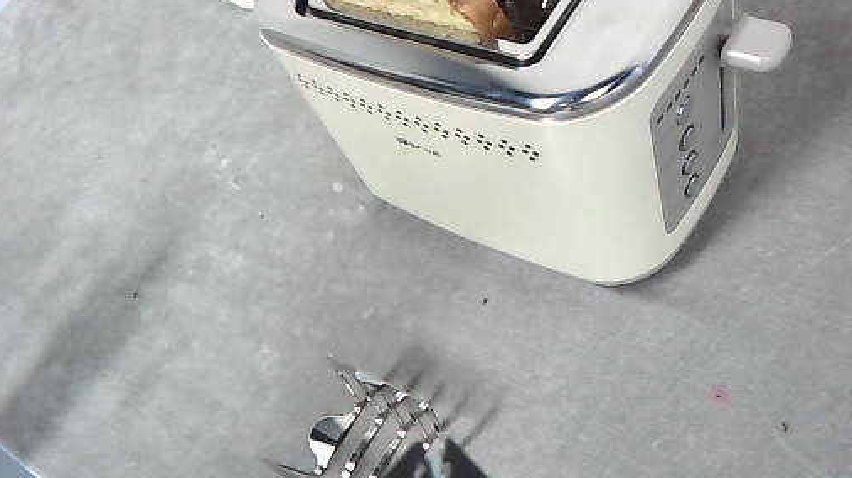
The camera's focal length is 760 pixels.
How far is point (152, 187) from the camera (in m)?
0.67
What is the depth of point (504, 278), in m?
0.51
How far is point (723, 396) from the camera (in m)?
0.42
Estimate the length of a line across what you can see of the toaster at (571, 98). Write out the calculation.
Real span ≈ 24.2 cm
Edge pixels: (305, 98), (736, 98)
Span in pixels = 736 − 305 = 431 px
